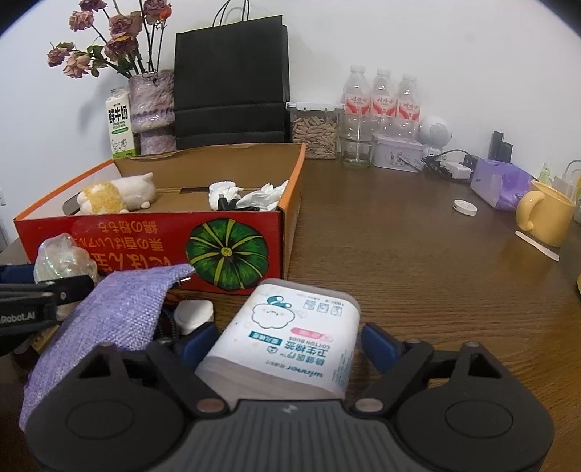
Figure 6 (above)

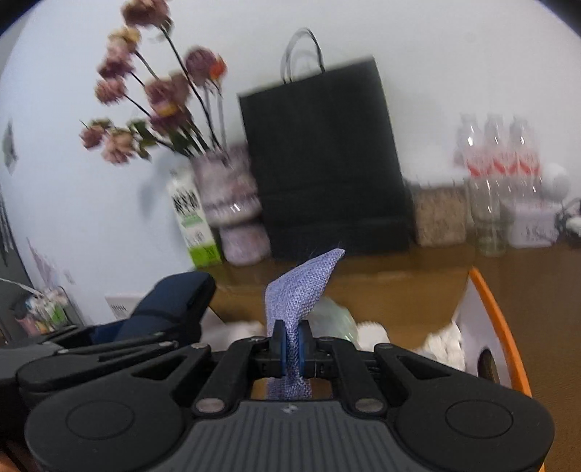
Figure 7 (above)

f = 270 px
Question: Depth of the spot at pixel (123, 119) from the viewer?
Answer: ~0.623 meters.

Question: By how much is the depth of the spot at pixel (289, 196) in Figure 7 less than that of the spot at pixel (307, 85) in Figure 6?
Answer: 0.084 meters.

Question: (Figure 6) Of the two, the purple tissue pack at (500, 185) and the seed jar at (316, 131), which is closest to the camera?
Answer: The purple tissue pack.

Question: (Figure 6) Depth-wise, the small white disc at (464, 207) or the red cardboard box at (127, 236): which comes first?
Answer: The red cardboard box.

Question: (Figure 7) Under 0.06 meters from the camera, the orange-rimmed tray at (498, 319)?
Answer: No.

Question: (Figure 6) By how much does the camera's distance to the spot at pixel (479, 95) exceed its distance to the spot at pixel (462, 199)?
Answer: ~0.083 meters.

